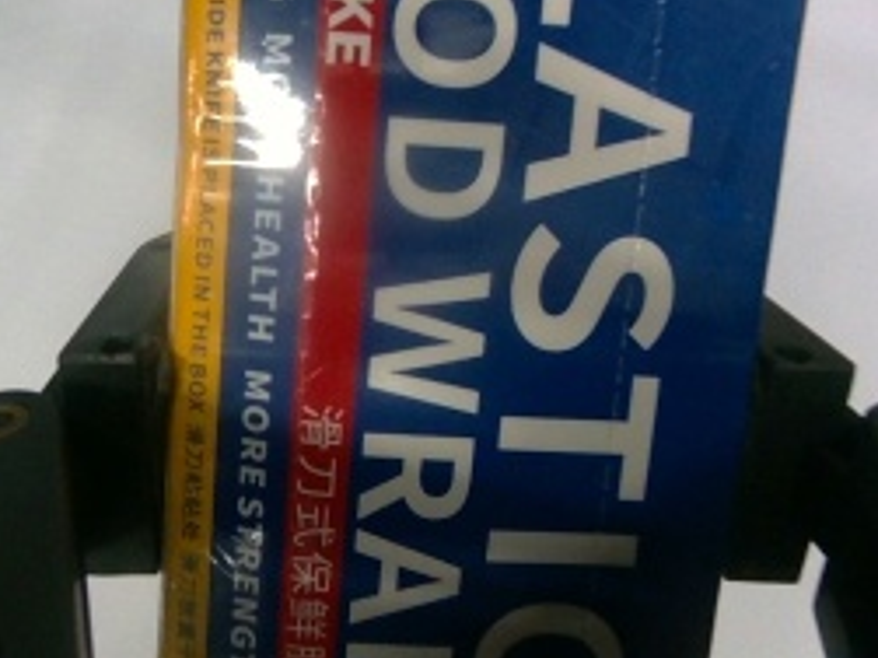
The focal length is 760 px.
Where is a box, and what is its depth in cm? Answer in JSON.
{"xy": [494, 5], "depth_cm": 6.0}
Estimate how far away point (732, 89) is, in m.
0.061
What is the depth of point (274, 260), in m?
0.063
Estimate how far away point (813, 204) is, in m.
0.282
